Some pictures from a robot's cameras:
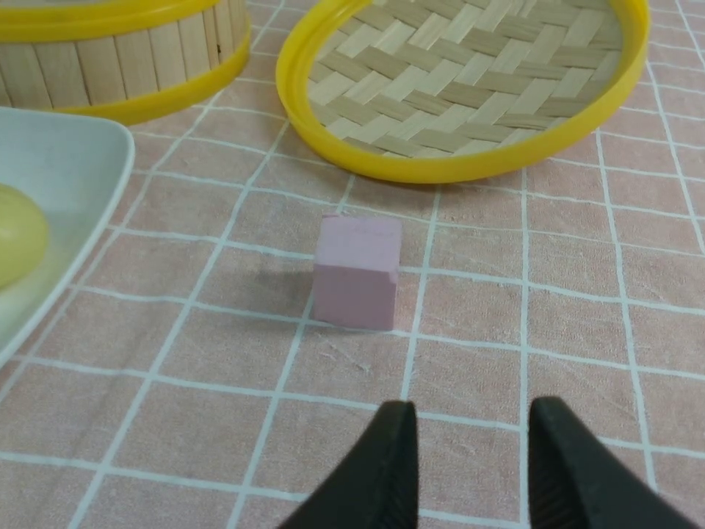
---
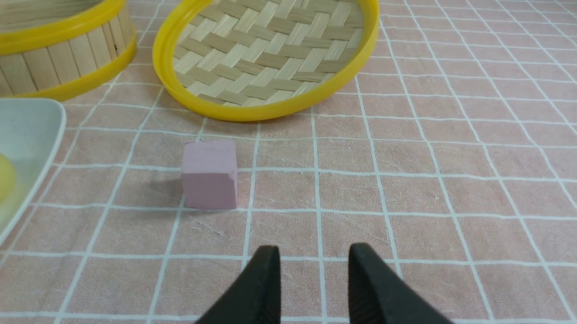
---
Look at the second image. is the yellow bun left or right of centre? left
